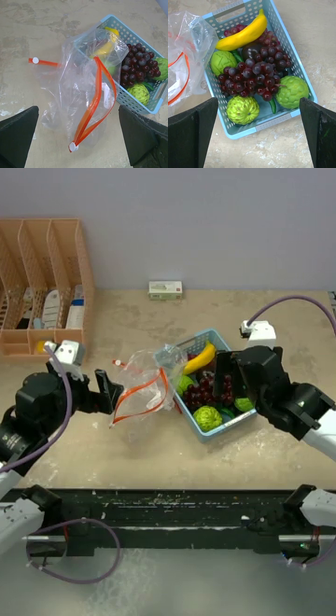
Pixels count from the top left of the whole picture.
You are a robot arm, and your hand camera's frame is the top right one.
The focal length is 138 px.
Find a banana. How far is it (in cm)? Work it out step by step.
Position in the image: (243, 35)
Edges: (223, 50), (266, 18)
Size in pixels = sqrt((266 - 223)^2 + (50 - 18)^2) = 54 px
Actual size ≈ 13.3 cm
Depth = focal length * actual size / size in pixels = 138 * 13.3 / 54 = 34.0 cm
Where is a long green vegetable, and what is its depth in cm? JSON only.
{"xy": [273, 105], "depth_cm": 34.0}
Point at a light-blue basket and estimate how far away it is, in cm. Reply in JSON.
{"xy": [260, 124], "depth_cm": 29.0}
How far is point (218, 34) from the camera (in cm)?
39.5
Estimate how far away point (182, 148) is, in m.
0.082
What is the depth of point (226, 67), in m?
0.316
